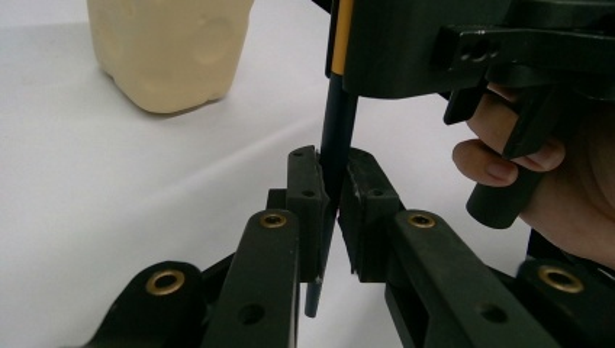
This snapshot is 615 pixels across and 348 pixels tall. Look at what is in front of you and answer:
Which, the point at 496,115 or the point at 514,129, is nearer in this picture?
the point at 514,129

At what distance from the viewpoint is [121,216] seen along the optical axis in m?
0.175

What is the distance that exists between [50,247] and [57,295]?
0.083ft

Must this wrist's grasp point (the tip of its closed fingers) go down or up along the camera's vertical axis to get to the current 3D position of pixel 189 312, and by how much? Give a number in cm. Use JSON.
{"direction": "down", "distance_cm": 2.2}

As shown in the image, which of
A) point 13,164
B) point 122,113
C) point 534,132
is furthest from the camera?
point 122,113

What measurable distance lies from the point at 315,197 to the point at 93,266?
0.137m

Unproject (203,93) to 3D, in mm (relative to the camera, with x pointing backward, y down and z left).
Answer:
(-238, -61, 79)

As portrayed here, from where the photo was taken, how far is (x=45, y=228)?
157 millimetres

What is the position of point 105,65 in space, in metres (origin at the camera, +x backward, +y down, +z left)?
(-0.224, -0.078, 0.145)

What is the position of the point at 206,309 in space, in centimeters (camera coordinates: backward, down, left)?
(-6.3, 2.7, 2.0)

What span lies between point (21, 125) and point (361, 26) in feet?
0.711

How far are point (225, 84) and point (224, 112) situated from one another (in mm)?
24

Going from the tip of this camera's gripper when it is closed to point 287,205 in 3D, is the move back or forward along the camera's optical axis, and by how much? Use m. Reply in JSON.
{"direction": "back", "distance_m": 0.030}

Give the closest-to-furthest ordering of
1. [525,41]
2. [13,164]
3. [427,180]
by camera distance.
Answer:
[525,41]
[13,164]
[427,180]

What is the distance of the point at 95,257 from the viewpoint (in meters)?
0.157

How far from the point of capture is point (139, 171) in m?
0.198

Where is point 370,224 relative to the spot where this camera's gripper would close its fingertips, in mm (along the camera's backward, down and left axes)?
(30, 11, -6)

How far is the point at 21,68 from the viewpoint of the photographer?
21.3 centimetres

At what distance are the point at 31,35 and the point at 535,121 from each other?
1.067ft

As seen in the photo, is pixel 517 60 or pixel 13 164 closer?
pixel 517 60

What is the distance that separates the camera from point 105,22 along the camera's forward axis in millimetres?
198

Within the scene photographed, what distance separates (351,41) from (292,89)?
25.9cm

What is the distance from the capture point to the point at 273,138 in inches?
10.47

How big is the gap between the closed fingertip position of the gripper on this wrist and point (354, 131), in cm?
21.6

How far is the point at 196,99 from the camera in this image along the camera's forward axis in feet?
0.777

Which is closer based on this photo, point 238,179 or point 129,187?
point 129,187

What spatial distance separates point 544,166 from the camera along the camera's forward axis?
0.430 feet
